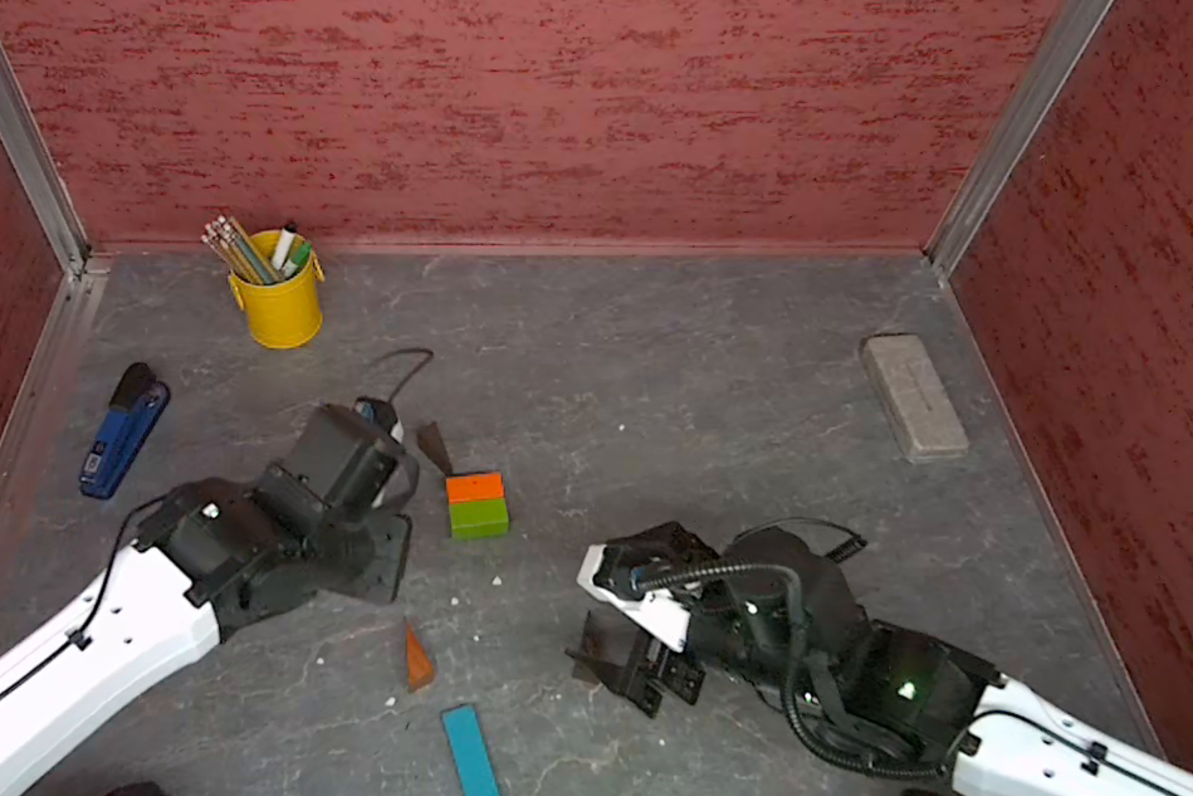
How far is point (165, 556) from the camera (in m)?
0.50
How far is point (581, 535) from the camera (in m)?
0.97
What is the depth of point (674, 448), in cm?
104.6
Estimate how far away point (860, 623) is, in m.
0.59
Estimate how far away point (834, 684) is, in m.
0.57
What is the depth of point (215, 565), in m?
0.50
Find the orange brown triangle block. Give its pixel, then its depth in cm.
(421, 668), 85.1 cm
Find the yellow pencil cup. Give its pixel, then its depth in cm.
(284, 312), 109.9 cm
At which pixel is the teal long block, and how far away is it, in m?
(465, 731), 0.834 m
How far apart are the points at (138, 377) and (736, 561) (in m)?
0.72
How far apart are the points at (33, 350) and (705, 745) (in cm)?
93.2
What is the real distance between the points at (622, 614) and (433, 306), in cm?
59.5
